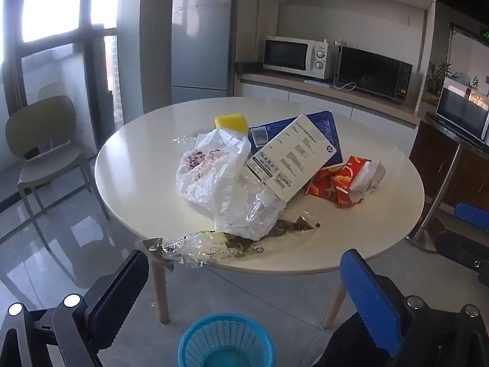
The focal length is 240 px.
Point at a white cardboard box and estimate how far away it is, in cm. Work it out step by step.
Position in the image: (290, 159)
Opposite edges: (273, 138), (311, 177)
Size in pixels = sqrt((311 - 273)^2 + (177 - 138)^2) = 54 px
Physical size: about 7.3 cm
Depth = focal length * physical size / size in pixels = 240 * 7.3 / 54 = 32.4 cm
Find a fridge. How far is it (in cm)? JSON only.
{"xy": [202, 11], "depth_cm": 119.8}
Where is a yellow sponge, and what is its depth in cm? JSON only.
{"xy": [235, 122], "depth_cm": 40.6}
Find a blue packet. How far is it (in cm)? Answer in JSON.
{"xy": [260, 134], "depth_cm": 34.5}
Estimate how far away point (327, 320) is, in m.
0.77
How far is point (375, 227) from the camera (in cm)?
29.1
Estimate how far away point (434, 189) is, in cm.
140.9
